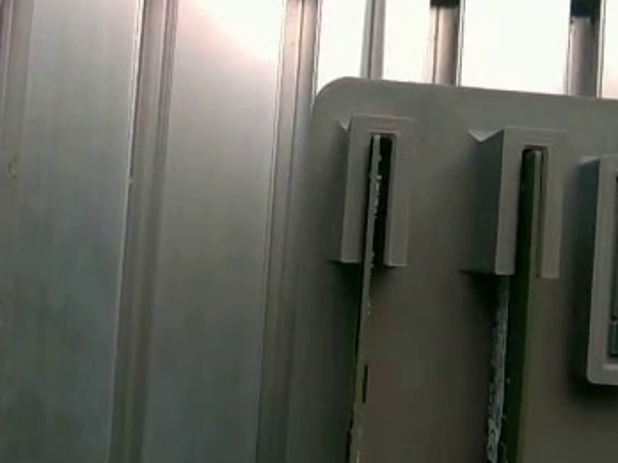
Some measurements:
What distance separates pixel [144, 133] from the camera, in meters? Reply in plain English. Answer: The depth of pixel [144, 133] is 0.195 meters.
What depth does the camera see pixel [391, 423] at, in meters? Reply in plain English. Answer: Relative to the camera, pixel [391, 423] sits at a depth of 0.183 meters.
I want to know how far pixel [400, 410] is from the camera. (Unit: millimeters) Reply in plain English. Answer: The z-distance from the camera to pixel [400, 410] is 183 millimeters.
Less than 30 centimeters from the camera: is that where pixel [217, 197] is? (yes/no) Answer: Yes
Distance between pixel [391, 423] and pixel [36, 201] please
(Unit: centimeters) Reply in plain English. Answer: Straight-line distance, pixel [391, 423] to pixel [36, 201]: 11.3 centimeters.
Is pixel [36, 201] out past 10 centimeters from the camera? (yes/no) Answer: Yes
